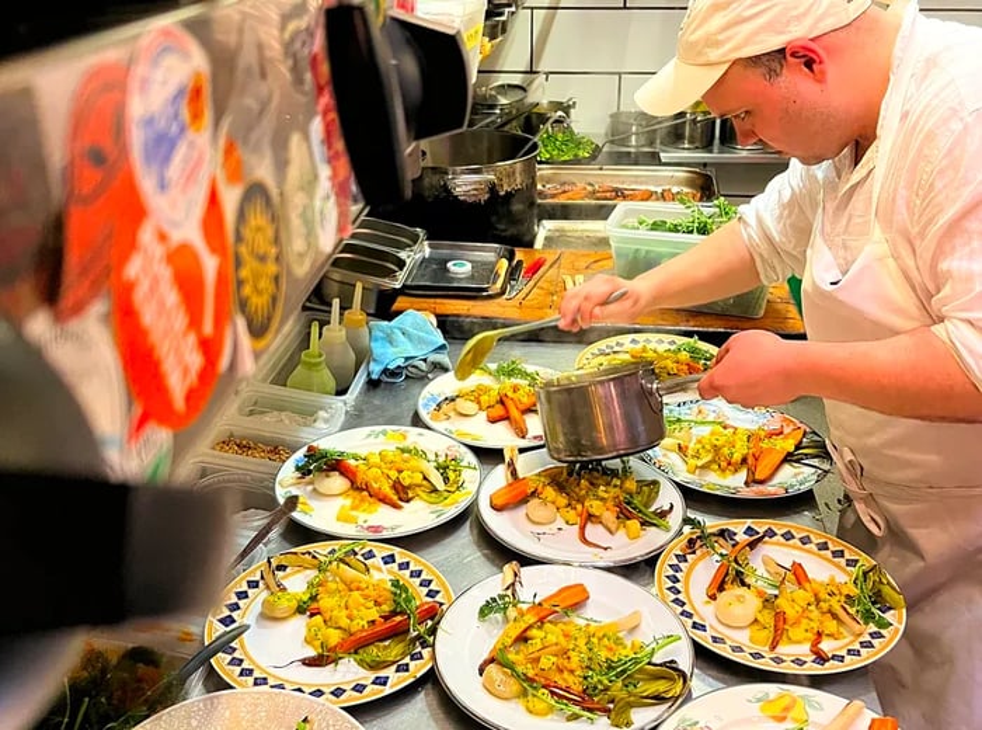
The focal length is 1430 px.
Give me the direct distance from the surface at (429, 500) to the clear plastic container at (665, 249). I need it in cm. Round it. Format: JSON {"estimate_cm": 68}
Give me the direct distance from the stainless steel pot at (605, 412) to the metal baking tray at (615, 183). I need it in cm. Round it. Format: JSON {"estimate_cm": 119}
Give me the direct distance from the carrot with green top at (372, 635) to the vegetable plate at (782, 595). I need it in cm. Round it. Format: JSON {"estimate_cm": 42}
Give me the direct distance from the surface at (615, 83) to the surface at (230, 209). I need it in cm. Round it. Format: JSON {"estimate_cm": 225}
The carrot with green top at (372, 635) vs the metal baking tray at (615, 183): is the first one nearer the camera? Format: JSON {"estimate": true}
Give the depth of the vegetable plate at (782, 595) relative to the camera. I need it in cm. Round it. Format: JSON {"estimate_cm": 147}
